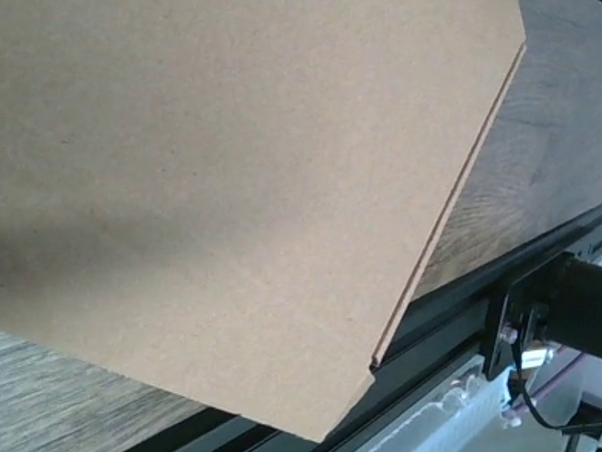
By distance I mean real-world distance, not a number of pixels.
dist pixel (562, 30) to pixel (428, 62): 8.4 in
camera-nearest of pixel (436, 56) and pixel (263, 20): pixel (263, 20)
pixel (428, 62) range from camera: 6.8 in
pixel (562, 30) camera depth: 13.6 in
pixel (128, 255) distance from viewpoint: 4.4 in
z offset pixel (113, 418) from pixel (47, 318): 2.2 in
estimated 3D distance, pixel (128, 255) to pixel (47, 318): 0.7 in
